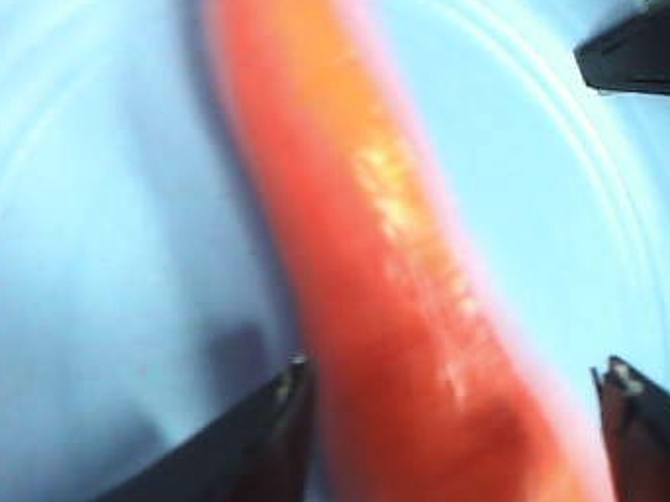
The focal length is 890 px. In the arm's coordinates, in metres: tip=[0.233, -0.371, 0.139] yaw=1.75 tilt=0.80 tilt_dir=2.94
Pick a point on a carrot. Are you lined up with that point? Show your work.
Carrot: at (388, 269)
Spot straight below the gripper: (375, 455)
Error right in the image ≈ -0.002 m
Error up in the image ≈ 0.032 m
Image right, in the arm's axes = (cos(yaw), sin(yaw)) = (cos(1.75), sin(1.75)) = (-0.178, 0.984)
Image up, in the arm's axes = (-sin(yaw), cos(yaw)) = (-0.984, -0.178)
Move = error right × image right + error up × image up = -0.002 × (-0.178, 0.984) + 0.032 × (-0.984, -0.178) = (-0.031, -0.008) m
Target = tip + move = (0.233, -0.371) + (-0.031, -0.008) = (0.202, -0.379) m
Length of the move = √((-0.031)² + (-0.008)²) = 0.032 m
Lined up (within 0.02 m)? 0.032 ≥ 0.02, so no
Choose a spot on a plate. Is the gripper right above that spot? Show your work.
Plate: at (16, 230)
Spot straight below the gripper: (375, 455)
Error right in the image ≈ -0.066 m
Error up in the image ≈ 0.036 m
Image right, in the arm's axes = (cos(yaw), sin(yaw)) = (cos(1.75), sin(1.75)) = (-0.178, 0.984)
Image up, in the arm's axes = (-sin(yaw), cos(yaw)) = (-0.984, -0.178)
Move = error right × image right + error up × image up = -0.066 × (-0.178, 0.984) + 0.036 × (-0.984, -0.178) = (-0.024, -0.071) m
Target = tip + move = (0.233, -0.371) + (-0.024, -0.071) = (0.209, -0.442) m
Length of the move = √((-0.024)² + (-0.071)²) = 0.075 m
Lined up (within 0.02 m)? 0.075 ≥ 0.02, so no
